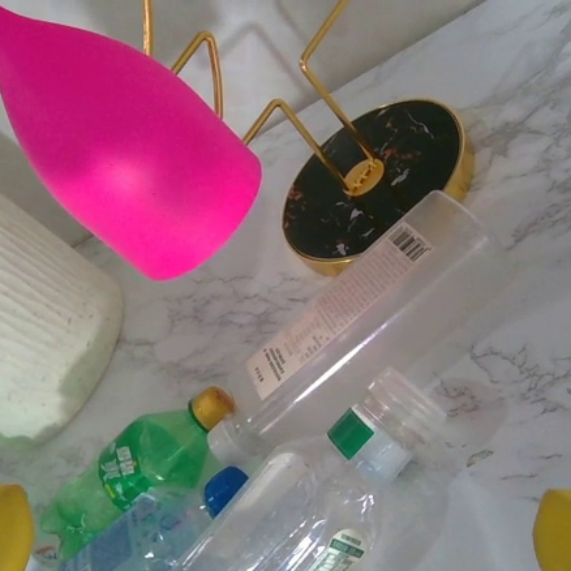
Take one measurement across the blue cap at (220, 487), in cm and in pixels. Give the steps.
Real span ≈ 2.8 cm
Opposite edges: (205, 506), (237, 468)
Span in pixels = √((237 - 205)² + (506 - 468)²) = 50 px
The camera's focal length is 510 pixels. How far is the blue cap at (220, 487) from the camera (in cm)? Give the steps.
Distance from the camera = focal length · real span / span in pixels = 510 · 2.8 / 50 = 28.6 cm
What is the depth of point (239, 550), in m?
0.25
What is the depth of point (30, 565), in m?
0.37
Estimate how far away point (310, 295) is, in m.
0.39
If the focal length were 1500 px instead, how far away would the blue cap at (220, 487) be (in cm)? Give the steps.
Distance from the camera = focal length · real span / span in pixels = 1500 · 2.8 / 50 = 84.0 cm
